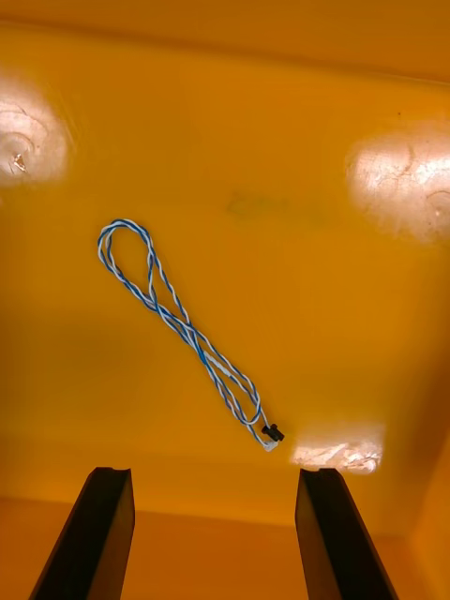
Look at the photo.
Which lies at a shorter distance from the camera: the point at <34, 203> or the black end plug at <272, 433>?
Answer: The closer one is the point at <34, 203>.
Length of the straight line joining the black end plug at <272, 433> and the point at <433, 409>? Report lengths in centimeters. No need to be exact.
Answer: Best guess: 10 cm.
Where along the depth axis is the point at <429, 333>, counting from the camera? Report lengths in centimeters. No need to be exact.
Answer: It's about 20 cm away.
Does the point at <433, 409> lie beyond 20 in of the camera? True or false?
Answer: false
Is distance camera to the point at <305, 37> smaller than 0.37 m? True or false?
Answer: true
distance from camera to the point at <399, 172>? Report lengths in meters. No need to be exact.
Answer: Roughly 0.18 m.
